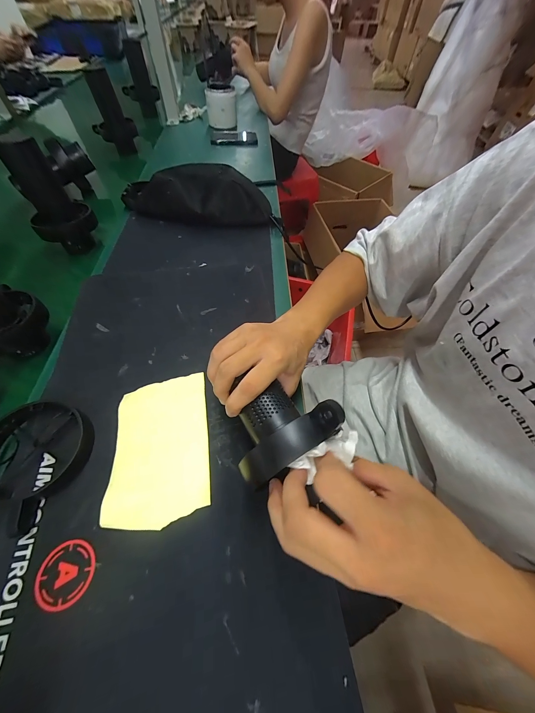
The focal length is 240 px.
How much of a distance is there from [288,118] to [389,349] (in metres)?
1.160

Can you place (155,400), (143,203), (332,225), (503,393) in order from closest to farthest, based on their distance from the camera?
(503,393) → (155,400) → (143,203) → (332,225)

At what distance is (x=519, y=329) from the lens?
196 mm

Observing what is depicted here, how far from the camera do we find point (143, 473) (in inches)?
10.00

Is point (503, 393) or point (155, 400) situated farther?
point (155, 400)

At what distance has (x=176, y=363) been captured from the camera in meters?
0.329

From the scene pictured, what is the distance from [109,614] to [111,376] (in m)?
0.231

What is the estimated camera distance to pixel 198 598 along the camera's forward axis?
0.212 metres

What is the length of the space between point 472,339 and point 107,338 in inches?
17.13

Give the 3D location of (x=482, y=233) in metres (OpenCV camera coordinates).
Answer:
(0.185, -0.107, 0.215)

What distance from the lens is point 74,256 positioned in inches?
17.82

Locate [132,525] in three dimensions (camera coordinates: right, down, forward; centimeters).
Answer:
(-12.8, 15.8, 22.7)

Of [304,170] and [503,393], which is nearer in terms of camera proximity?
[503,393]

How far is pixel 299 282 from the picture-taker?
105.0 centimetres

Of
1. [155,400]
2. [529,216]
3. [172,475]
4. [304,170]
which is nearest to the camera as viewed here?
[529,216]

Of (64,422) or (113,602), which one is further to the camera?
(64,422)

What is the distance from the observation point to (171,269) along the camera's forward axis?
432 millimetres

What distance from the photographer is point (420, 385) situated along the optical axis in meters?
0.355

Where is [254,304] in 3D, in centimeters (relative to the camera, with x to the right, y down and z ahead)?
(-2.3, -8.4, 39.1)

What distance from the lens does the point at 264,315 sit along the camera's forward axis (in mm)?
378

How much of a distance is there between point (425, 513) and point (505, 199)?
252mm

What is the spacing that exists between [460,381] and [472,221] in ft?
0.510

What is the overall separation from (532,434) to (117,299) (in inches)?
20.17
